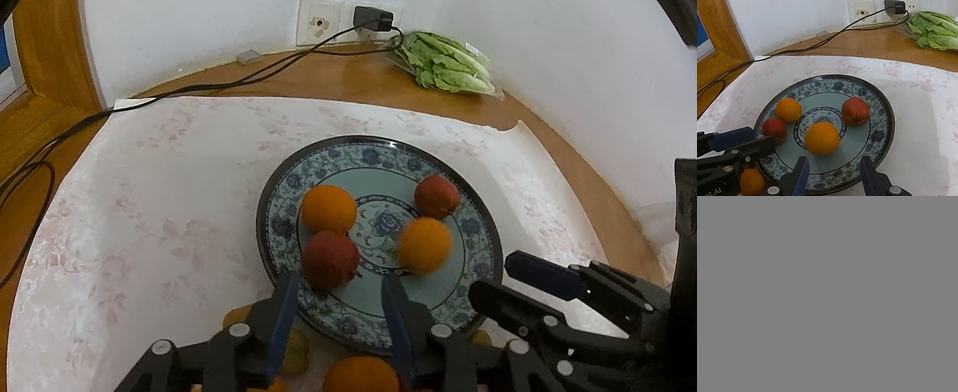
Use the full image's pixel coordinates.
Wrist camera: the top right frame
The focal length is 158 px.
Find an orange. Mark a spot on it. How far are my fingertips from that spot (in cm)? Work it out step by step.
Where the fingertips would meet: pixel (837, 163), depth ≈ 12.9 cm
Orange: pixel (822, 138), depth ≈ 14.7 cm
Ahead = object depth - fingertip depth = 14.7 - 12.9 = 1.8 cm
Right of the fingertips ≈ -1.4 cm
Down from the fingertips ≈ -1.9 cm
Total distance = √(ahead² + right² + down²) = √(1.8² + (-1.4)² + (-1.9)²) = 3.0 cm
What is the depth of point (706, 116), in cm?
27.1
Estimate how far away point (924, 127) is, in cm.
17.0
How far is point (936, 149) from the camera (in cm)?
14.8
